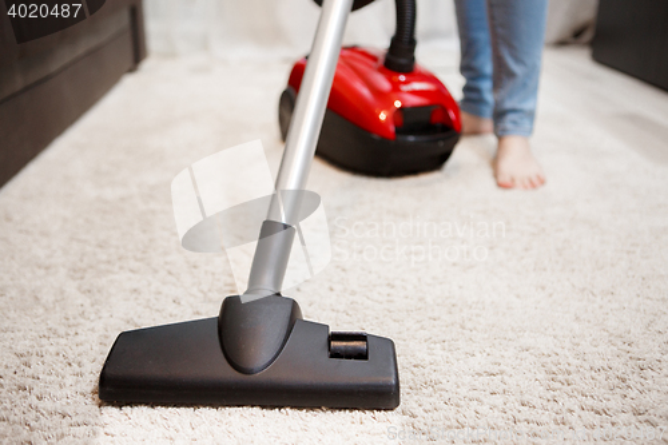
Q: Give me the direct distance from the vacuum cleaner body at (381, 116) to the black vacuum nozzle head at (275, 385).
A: 56.6 cm
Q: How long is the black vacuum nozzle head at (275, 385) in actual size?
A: I'd put the black vacuum nozzle head at (275, 385) at 30.8 cm.
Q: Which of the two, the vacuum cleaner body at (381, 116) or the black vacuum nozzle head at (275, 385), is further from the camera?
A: Farther: the vacuum cleaner body
